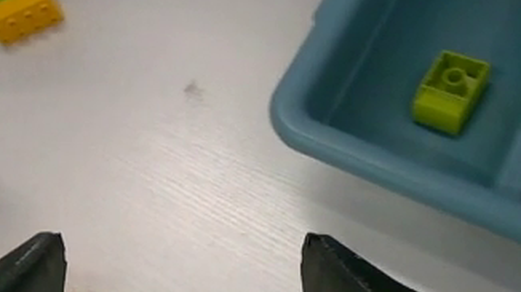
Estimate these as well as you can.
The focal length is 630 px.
[request] In terms of the image's left and right, which way does the yellow brick near (27, 13) go to reach the green brick near (453, 85)?
[reply] Right.
[request] Would the robot find the green brick near (453, 85) narrow enough for its fingers, which open to 10 millimetres? Answer yes or no.
[reply] No.
[request] On the screen, to get to the yellow brick near (27, 13), which vertical direction does the green brick near (453, 85) need to take?
[reply] Up.
